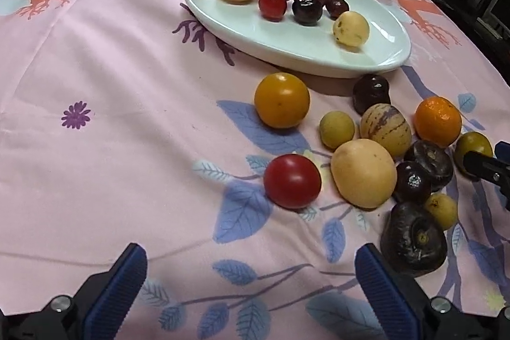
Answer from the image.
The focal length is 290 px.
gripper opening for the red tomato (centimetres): 3.2
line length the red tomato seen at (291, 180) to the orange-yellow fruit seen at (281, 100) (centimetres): 5.9
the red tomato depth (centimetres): 14.9
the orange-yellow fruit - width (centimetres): 3.8
